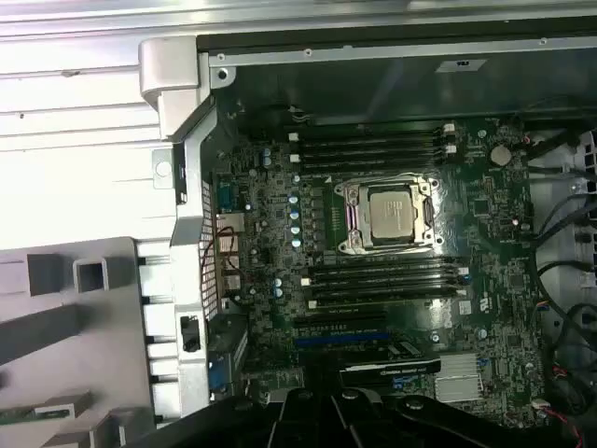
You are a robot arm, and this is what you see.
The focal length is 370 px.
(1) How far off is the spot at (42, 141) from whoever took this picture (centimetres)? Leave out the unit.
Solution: 37.4
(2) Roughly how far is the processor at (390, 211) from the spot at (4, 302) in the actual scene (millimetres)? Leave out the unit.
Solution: 388
